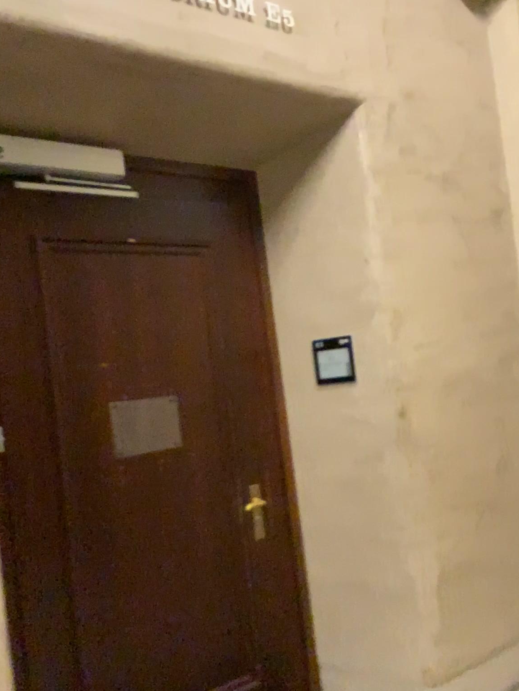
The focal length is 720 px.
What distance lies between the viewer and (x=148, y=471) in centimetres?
292

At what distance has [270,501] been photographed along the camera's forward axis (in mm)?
3297

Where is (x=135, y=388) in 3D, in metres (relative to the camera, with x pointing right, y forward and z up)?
(-0.50, 2.92, -0.17)

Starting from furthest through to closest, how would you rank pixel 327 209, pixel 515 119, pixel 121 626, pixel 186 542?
pixel 515 119 > pixel 327 209 > pixel 186 542 > pixel 121 626

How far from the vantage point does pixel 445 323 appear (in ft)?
10.9

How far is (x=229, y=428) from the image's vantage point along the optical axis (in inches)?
126

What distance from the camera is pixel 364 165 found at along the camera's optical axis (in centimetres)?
309

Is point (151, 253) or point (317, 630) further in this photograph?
point (317, 630)

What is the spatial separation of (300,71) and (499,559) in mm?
2360

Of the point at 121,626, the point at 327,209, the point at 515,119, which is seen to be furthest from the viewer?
the point at 515,119

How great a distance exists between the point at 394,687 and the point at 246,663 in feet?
2.10

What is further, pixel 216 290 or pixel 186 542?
pixel 216 290

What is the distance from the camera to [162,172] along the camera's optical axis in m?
3.13

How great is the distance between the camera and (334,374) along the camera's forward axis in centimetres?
319

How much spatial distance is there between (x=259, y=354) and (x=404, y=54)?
1522mm

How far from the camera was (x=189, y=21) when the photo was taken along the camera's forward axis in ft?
8.38

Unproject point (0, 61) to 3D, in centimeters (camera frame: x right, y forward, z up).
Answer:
(-80, 226, 88)

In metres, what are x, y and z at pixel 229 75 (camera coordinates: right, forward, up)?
(-0.11, 2.67, 0.99)

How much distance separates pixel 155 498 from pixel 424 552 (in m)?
1.15

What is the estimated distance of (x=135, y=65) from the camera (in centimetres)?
245

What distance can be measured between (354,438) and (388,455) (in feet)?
0.55

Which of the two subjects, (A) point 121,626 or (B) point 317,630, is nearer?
(A) point 121,626

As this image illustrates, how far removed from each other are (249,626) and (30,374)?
1462 millimetres
